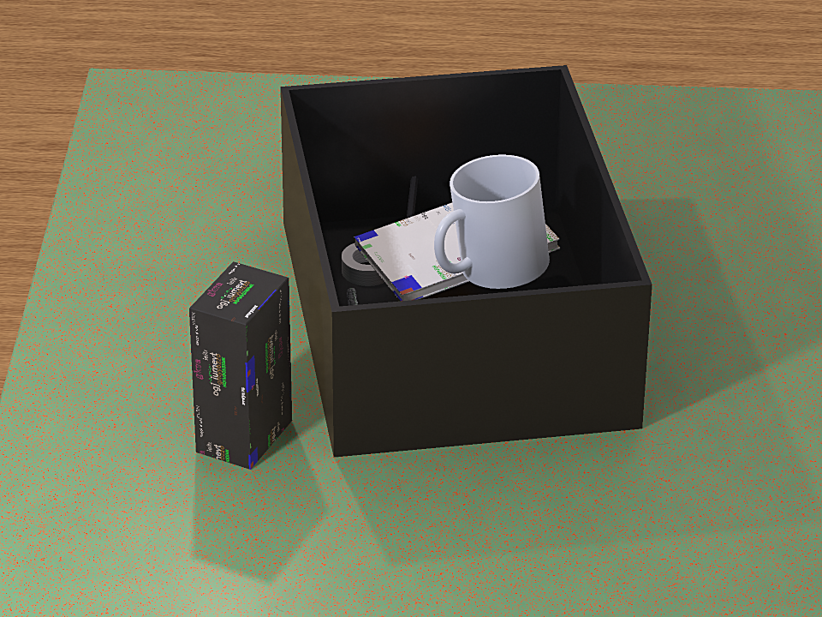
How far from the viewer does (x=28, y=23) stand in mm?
4673

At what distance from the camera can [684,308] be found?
2.92m

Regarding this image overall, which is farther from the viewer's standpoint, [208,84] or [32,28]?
[32,28]

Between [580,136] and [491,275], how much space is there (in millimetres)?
219

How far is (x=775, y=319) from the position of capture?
114.48 inches

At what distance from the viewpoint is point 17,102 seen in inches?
176.16

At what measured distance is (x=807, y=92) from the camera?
10.713 ft

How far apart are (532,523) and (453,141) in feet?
1.72

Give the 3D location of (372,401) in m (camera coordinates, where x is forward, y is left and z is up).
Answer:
(2.689, 0.037, -0.087)

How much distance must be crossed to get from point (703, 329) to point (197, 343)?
55.1 cm

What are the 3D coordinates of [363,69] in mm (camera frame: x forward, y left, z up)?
(4561, 76, 380)

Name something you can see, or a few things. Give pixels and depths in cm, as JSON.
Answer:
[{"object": "box", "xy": [241, 364], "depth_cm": 263.5}]

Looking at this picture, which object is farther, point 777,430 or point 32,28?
point 32,28

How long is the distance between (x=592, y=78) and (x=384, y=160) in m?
1.58

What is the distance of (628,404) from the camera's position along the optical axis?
2740 mm

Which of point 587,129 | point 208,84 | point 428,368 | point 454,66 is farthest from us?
point 454,66

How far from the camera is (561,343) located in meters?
2.68

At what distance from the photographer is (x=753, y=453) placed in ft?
8.96
